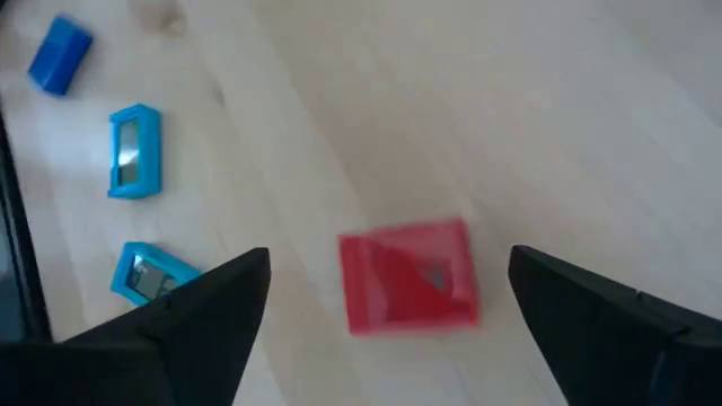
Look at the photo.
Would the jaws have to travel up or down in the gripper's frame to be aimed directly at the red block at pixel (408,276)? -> down
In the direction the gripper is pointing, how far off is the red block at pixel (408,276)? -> approx. 3.7 centimetres
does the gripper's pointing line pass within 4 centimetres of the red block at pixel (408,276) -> yes
